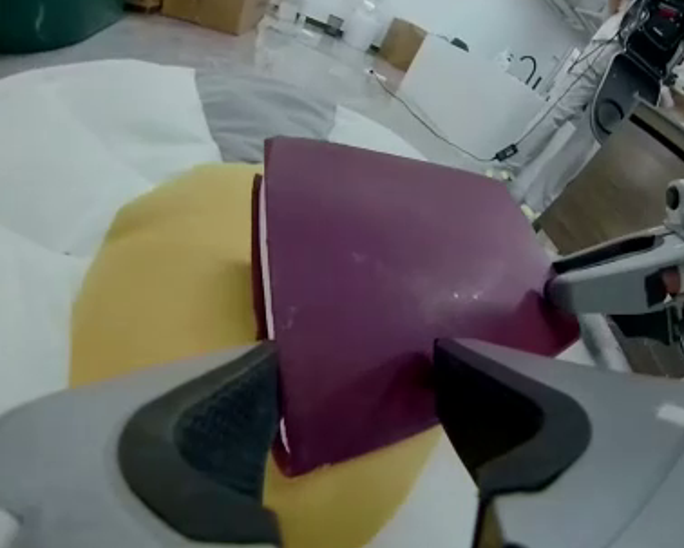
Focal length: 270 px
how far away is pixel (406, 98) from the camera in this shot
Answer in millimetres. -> About 1841mm.
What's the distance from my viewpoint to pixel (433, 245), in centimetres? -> About 11.8cm.
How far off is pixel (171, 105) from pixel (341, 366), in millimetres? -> About 454mm.
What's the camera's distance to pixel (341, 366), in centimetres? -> About 9.1cm.
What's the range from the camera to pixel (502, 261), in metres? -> About 0.130m.
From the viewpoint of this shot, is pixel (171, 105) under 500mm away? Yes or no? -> Yes.
